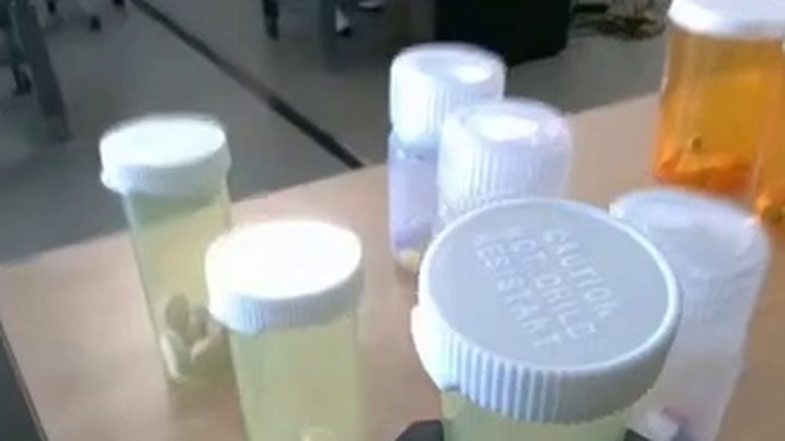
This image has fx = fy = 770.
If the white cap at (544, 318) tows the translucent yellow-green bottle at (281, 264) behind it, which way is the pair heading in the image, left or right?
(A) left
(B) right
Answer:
B
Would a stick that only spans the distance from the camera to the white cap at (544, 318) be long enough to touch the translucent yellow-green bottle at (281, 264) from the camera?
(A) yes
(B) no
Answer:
B
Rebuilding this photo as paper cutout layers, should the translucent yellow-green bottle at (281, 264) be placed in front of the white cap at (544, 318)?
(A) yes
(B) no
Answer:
B
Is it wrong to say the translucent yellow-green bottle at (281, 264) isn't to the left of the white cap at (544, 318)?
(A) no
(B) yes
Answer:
B
